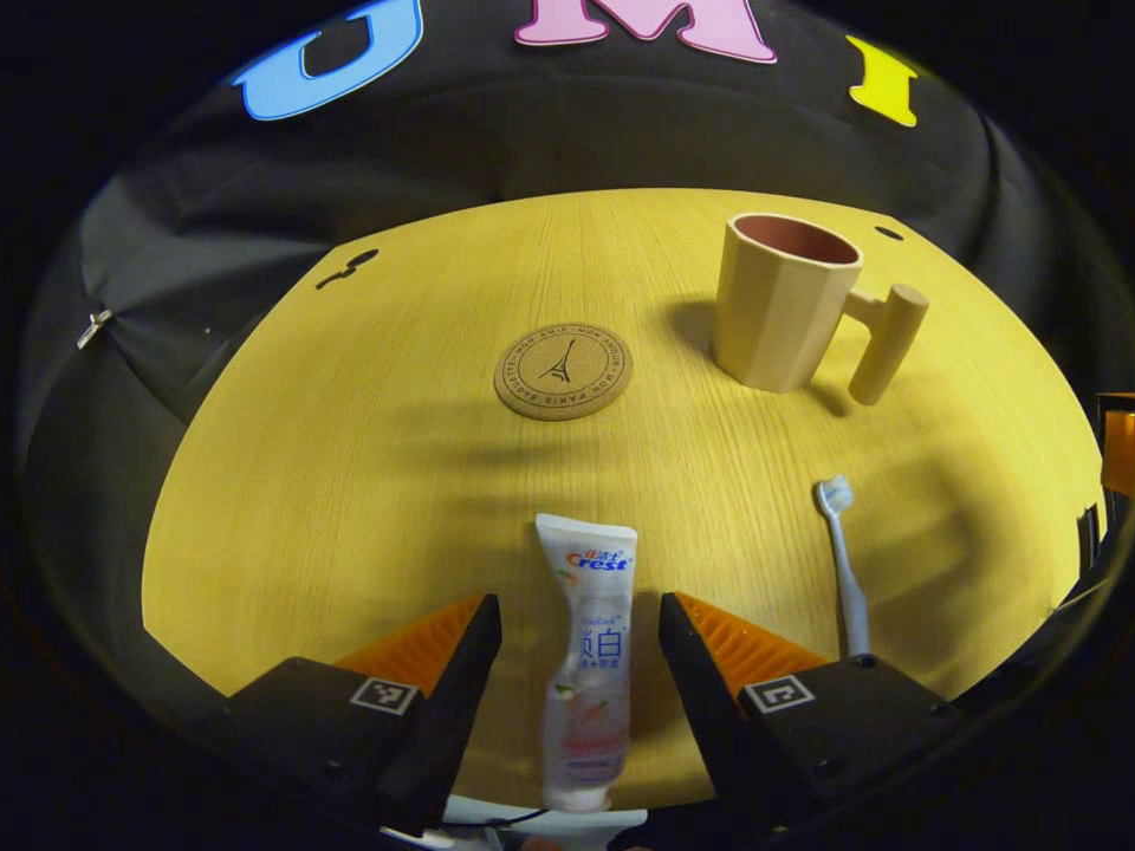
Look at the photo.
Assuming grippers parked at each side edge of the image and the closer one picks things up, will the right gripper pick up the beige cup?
yes

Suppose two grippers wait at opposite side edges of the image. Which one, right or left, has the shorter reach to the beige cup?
right

